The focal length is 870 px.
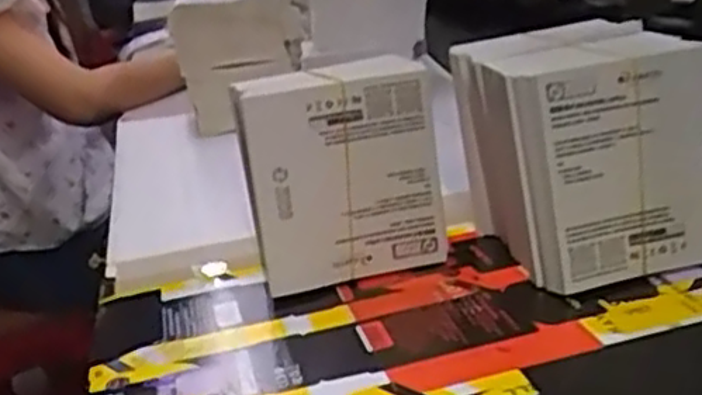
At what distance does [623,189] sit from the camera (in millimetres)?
470

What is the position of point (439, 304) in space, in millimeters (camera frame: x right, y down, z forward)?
(51, 62, 504)

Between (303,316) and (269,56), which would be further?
(269,56)

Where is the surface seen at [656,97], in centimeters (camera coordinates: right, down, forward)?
(16.3, -5.3, 46.5)

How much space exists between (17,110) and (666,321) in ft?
3.789

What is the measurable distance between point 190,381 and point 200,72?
574 millimetres

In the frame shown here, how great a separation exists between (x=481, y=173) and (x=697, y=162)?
200 mm

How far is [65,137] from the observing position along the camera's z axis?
1.402m

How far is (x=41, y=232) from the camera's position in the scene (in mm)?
1313

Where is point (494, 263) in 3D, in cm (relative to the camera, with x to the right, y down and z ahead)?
(9.0, 4.1, 54.5)

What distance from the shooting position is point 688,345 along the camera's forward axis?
1.391ft

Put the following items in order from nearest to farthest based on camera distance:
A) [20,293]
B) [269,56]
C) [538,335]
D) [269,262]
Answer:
1. [538,335]
2. [269,262]
3. [269,56]
4. [20,293]

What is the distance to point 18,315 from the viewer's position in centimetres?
137.5

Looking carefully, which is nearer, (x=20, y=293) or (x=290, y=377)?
(x=290, y=377)

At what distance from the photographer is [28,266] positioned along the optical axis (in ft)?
4.369

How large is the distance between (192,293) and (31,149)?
2.986 feet

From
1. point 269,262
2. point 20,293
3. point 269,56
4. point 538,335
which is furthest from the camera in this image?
point 20,293

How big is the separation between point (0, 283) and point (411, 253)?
1000 millimetres

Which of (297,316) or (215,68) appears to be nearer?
(297,316)

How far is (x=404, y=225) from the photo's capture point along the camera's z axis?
548 millimetres

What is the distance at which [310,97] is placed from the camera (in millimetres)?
516

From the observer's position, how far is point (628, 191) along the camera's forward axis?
0.472 meters

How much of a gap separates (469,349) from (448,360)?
1.3 cm
